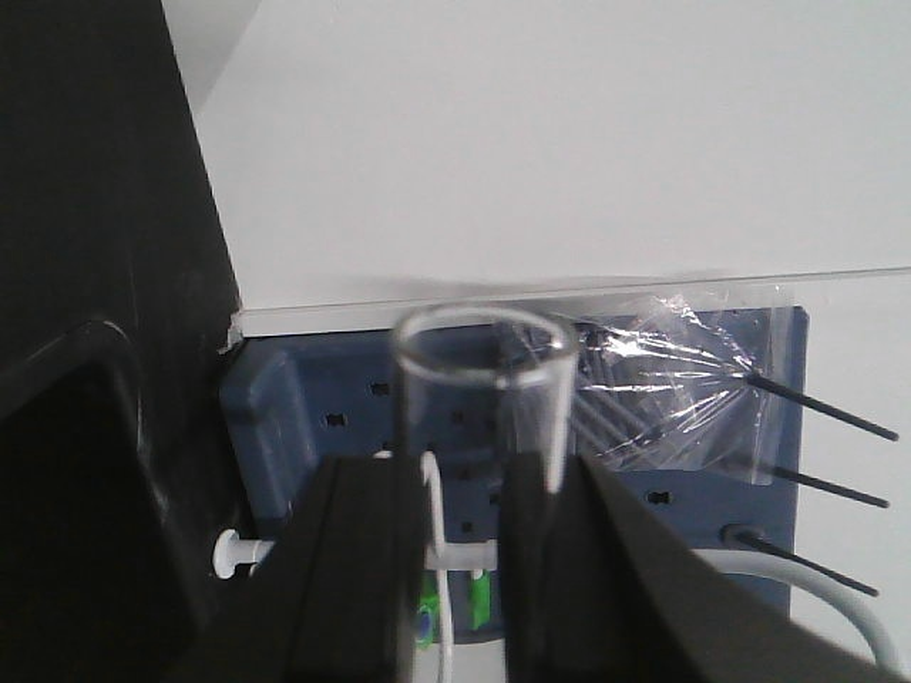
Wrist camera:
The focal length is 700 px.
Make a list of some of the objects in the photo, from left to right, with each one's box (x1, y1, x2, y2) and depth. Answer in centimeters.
- blue pegboard: [221, 309, 807, 642], 73.3 cm
- white tube: [544, 353, 576, 494], 10.9 cm
- clear plastic bag: [571, 295, 794, 484], 66.2 cm
- black rod: [734, 531, 880, 596], 73.0 cm
- black rod: [744, 373, 900, 441], 66.2 cm
- black rod: [767, 467, 890, 509], 73.0 cm

